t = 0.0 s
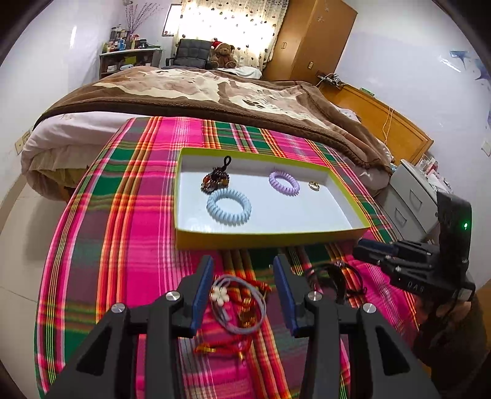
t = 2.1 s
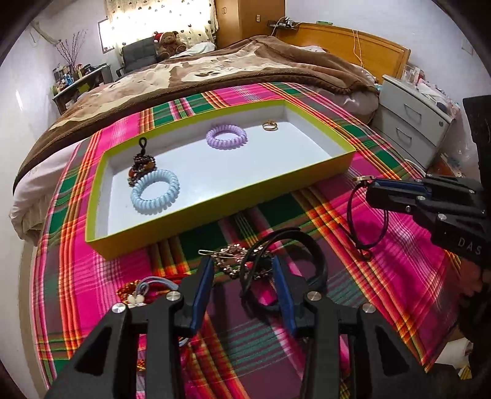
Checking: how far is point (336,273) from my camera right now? around 0.13 m
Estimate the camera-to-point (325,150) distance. around 0.22 m
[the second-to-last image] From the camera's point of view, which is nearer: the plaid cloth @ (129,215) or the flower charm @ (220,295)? the flower charm
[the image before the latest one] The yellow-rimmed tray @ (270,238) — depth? around 0.19 m
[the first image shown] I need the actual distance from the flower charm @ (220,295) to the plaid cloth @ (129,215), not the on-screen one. around 0.14 m
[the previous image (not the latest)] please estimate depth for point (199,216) around 0.22 m
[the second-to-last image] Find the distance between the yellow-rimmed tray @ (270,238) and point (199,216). around 0.09 m
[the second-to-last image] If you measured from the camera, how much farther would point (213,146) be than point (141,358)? around 0.24 m
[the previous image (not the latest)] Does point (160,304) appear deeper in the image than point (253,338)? nope
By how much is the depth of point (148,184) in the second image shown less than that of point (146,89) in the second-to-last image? 0.43 m
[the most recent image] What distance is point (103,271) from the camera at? around 0.13 m
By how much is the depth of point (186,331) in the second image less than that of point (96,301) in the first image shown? 0.05 m
